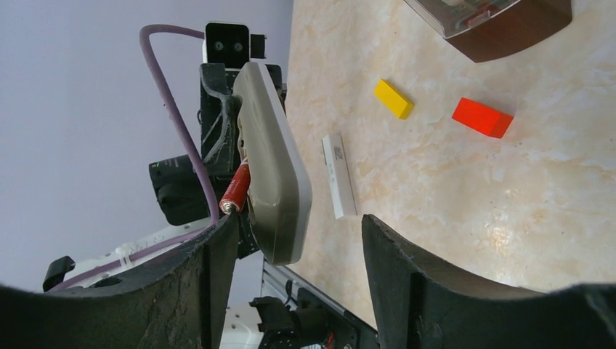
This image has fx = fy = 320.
How do the remote located at (272, 167) and the white bar located at (339, 175) compare, which is closer to the camera? -> The remote.
Camera-to-red battery located at (235, 187) range? -> ~14.8 cm.
The spot at (423, 138) and the spot at (158, 19): which of them is farther from the lens? -> The spot at (158, 19).
So which is further, the spot at (306, 155) or the spot at (367, 226)? -> The spot at (306, 155).
Could you estimate how far the spot at (30, 29) is from the camera? -> ~58.0 cm.
camera to the spot at (257, 29) distance pls -> ~79.3 cm.
Quick check: how far is the remote located at (272, 167) from the red battery located at (235, 187)? -> ~3.2 cm.
